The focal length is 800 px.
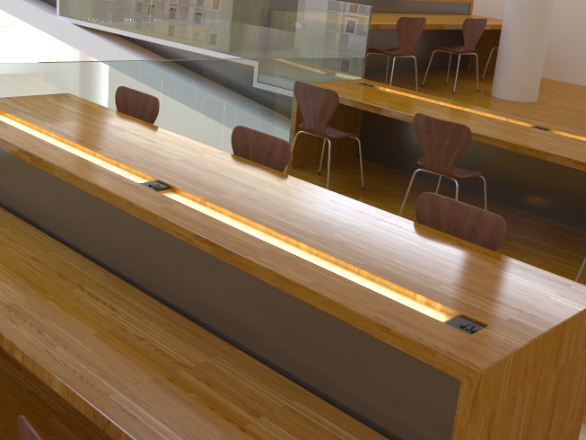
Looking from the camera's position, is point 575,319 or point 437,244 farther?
point 437,244

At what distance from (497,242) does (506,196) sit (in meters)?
2.61

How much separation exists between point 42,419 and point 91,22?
5.72 metres

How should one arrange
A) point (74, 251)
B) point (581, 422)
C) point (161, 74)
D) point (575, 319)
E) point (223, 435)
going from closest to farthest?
point (223, 435)
point (575, 319)
point (581, 422)
point (74, 251)
point (161, 74)

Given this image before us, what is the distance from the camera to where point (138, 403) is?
2.23m

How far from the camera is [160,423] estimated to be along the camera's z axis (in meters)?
2.16

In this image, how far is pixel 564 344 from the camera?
2.27m

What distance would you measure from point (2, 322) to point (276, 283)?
35.8 inches

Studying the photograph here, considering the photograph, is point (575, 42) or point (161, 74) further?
point (575, 42)

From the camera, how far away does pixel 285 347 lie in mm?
2425

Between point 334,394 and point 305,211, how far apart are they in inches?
32.3

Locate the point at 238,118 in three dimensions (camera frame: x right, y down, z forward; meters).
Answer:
(-0.37, -0.69, 5.38)

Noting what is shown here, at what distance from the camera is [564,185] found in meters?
4.99

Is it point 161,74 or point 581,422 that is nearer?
point 581,422

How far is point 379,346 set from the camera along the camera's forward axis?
7.07ft

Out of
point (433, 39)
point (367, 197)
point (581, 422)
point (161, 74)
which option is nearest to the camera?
point (581, 422)

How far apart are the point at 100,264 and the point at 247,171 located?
71 cm

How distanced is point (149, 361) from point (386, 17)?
5402 mm

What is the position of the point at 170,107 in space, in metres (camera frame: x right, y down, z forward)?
(-0.76, -0.71, 5.00)

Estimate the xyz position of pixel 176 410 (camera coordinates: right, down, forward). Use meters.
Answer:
(-0.32, 0.52, 2.22)

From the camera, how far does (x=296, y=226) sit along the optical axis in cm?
277

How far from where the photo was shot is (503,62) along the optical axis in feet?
23.3

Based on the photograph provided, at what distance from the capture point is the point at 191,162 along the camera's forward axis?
339 cm
